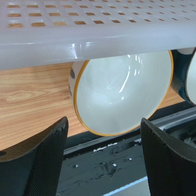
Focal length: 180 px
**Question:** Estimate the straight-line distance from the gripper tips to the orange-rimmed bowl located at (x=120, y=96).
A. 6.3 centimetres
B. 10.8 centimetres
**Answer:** A

